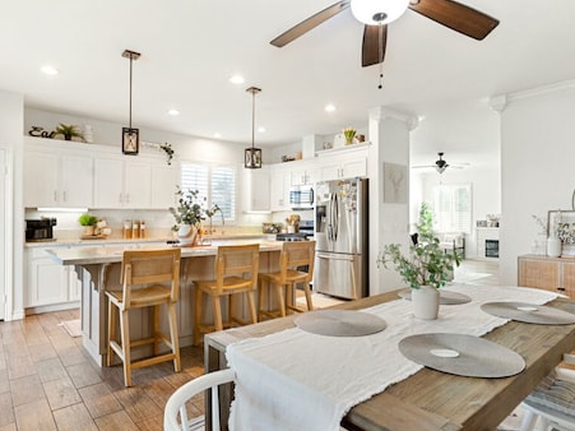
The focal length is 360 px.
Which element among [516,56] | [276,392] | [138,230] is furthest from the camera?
[138,230]

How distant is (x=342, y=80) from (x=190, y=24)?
1.69 meters

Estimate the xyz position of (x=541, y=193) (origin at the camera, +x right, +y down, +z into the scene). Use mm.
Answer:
(2805, -247, 3909)

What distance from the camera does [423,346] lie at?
1.31m

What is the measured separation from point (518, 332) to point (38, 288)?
4.98m

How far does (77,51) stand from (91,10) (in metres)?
0.78

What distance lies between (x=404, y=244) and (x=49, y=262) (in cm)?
472

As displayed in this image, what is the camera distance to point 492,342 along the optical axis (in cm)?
137

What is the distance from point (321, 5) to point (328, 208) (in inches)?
128

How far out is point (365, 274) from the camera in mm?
4953

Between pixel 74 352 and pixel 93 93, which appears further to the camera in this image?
pixel 93 93

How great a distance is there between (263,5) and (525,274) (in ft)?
11.8

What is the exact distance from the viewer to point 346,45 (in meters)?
2.92

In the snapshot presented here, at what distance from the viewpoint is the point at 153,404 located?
2.38 metres

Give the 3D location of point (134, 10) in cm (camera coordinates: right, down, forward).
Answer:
(-105, -141, 246)

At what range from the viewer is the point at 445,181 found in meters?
10.7

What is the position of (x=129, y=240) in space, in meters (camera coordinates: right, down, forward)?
(-2.23, 0.35, 5.11)

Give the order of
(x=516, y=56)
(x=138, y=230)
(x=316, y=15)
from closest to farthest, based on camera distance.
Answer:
(x=316, y=15) < (x=516, y=56) < (x=138, y=230)

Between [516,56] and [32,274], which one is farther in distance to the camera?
[32,274]

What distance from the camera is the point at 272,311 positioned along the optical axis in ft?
12.8

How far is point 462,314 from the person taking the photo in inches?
67.6

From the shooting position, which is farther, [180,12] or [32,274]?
[32,274]

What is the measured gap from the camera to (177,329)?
311 centimetres
